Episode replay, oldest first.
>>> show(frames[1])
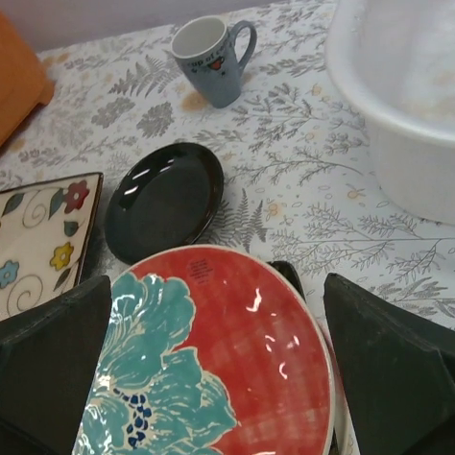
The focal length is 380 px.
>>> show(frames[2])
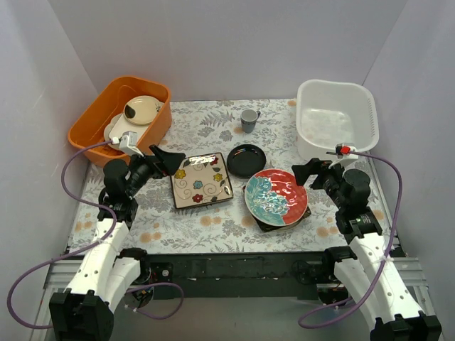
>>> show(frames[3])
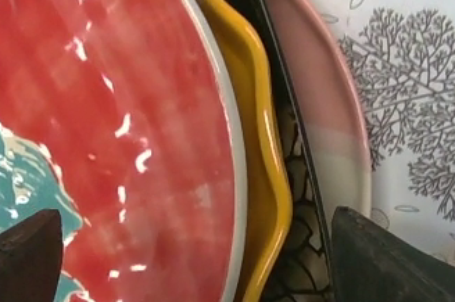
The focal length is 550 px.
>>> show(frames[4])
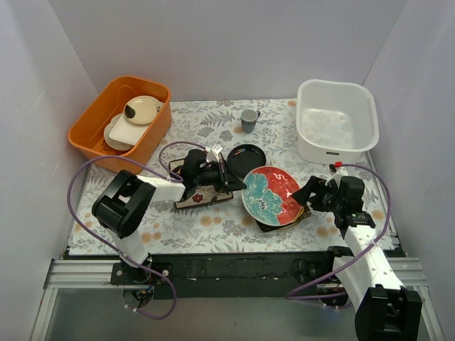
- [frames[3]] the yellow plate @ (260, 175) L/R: right
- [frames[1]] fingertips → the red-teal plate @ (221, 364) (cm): 15
